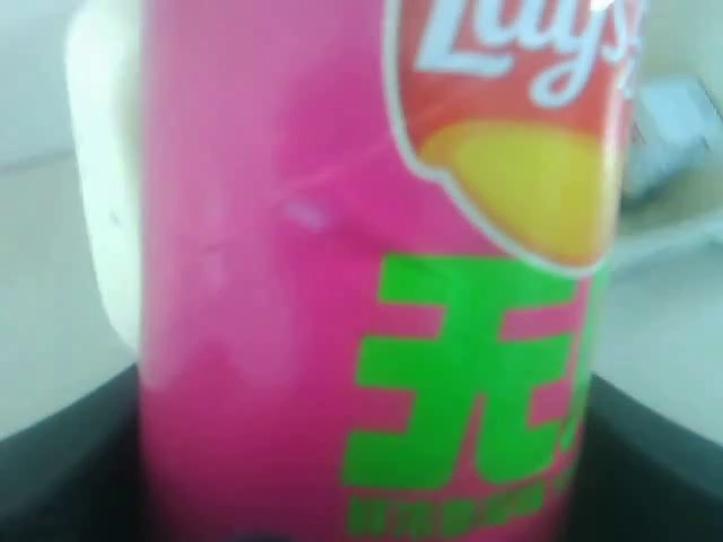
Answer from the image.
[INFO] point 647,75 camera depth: 40 centimeters
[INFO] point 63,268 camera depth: 44 centimeters
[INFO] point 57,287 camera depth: 44 centimeters
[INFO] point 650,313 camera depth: 41 centimeters
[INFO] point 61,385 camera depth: 40 centimeters
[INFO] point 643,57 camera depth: 40 centimeters
